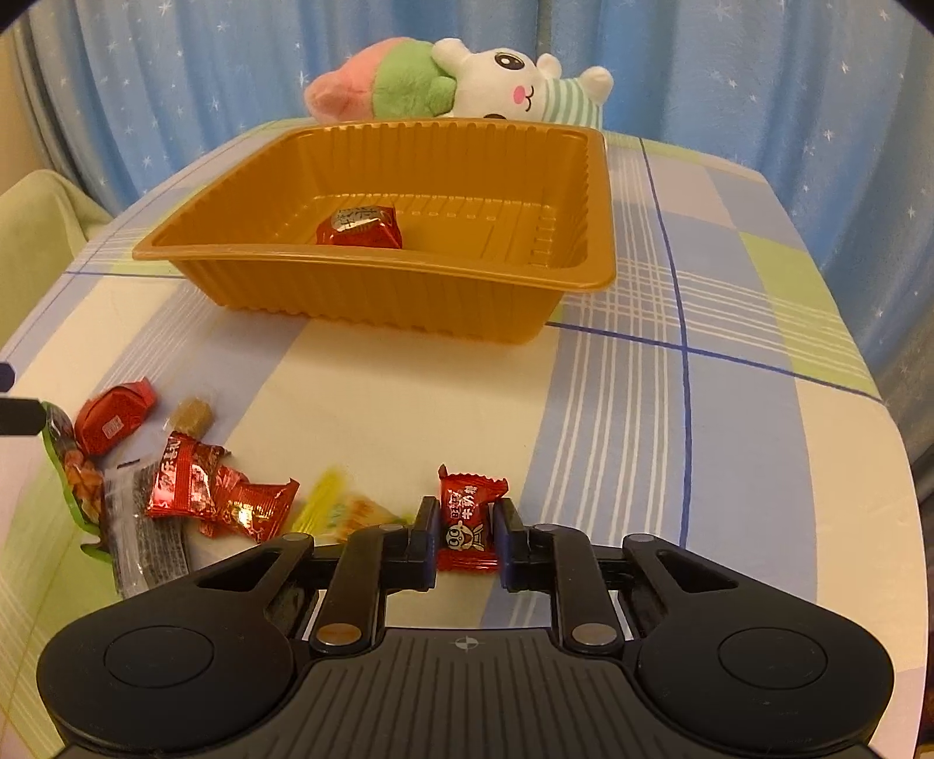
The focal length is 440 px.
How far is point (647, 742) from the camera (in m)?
0.04
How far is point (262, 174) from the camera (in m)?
0.29
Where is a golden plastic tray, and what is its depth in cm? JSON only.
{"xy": [504, 212], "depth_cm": 31.4}
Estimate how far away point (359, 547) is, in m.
0.08
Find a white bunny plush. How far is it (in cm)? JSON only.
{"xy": [501, 83], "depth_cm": 33.2}
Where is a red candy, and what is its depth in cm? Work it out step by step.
Position in the image: (468, 496)
Edges: (468, 570), (474, 474)
Span in pixels = √((474 - 468)² + (570 - 474)²) = 96 px
Actual span ≈ 3.2 cm
Distance = focal length · actual span / span in pixels = 440 · 3.2 / 96 = 14.7 cm
